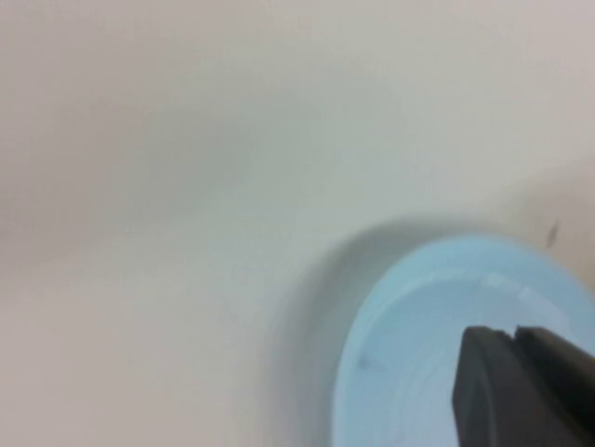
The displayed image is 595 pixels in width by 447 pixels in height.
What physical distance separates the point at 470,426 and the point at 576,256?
275 mm

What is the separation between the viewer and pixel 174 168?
0.26m

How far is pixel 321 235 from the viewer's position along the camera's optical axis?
0.916ft

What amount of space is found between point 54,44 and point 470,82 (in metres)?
0.25

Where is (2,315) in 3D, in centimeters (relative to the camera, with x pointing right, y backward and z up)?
(-11.1, -21.3, -3.2)

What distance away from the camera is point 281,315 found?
10.07 inches

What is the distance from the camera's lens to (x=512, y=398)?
86 mm

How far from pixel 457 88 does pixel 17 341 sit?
0.28 meters

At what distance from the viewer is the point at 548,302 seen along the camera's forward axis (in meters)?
0.31

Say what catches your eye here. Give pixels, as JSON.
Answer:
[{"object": "plate", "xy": [409, 363]}]

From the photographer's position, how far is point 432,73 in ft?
1.16

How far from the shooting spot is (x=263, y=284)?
25.7cm

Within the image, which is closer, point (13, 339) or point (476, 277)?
point (13, 339)

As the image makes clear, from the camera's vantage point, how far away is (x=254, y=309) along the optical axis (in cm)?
25.2

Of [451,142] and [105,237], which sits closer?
[105,237]

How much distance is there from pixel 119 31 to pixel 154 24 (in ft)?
0.06

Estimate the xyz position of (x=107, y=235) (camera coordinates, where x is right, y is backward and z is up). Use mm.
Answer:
(-81, -240, -3)
